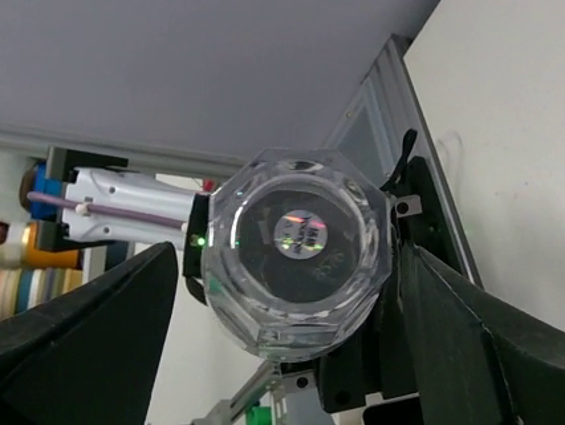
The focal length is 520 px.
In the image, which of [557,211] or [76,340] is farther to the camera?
[557,211]

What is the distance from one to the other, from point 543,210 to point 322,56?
392 millimetres

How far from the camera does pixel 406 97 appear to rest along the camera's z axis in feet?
2.084

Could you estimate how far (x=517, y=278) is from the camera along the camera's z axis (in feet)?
1.456

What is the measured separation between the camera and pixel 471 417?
0.273 ft

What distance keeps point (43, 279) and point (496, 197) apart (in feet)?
7.533

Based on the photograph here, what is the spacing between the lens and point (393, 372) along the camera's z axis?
25.2cm

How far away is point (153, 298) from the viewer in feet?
0.421

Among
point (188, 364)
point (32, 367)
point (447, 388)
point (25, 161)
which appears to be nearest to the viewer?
point (32, 367)

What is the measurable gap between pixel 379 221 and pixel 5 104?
28.97 inches

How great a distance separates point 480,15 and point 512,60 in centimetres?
8.1

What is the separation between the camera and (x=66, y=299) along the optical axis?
0.102 metres

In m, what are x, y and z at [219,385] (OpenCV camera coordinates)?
(-0.288, 0.797, 2.458)

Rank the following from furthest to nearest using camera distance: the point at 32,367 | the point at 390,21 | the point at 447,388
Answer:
the point at 390,21 > the point at 447,388 > the point at 32,367

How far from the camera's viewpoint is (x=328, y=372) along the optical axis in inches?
9.73

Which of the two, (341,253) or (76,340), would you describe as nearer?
(76,340)

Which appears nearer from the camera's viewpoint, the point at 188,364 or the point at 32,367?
the point at 32,367

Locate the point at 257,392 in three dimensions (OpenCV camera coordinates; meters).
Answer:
(-0.045, 0.334, 0.989)

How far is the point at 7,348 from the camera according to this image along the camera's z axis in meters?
0.076

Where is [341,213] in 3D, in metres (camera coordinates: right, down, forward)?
(0.015, 0.000, 0.130)

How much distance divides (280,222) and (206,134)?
706 mm

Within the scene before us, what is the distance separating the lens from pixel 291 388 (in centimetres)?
27.0
